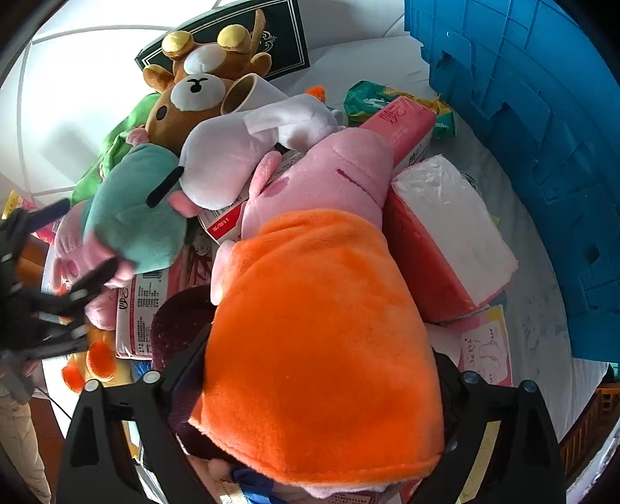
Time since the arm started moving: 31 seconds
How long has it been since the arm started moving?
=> It has been 31 seconds since the arm started moving.
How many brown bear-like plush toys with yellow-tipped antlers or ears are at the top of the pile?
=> One
As seen in the photo, which lies farther from the camera: pixel (157, 264) or pixel (404, 323)?
=> Pixel (157, 264)
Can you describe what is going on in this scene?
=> A gripper is positioned at a heap of soft plush toys mixed with packaged goods. A pink plush in bright clothing is at the front, with other toys and packs behind it. A blue plastic crate stands to the right, and part of another dark gripper shows on the left.
Need to know the nearer one: the pink pack at (403, 120) or the white plush at (232, 154).
=> The white plush
Is pixel (195, 187) further away from the camera than the orange dress at (318, 333)? (yes/no)
=> Yes
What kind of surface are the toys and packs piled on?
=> A white surface
